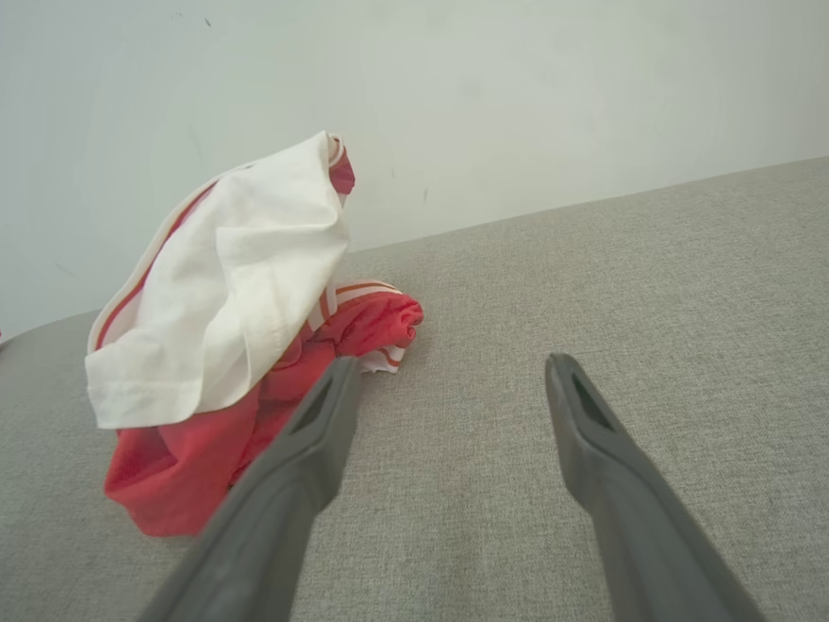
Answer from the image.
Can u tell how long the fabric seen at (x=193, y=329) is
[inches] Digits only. 5.6
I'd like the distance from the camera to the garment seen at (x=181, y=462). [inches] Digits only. 7.1
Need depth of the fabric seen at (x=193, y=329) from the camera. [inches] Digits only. 7.3
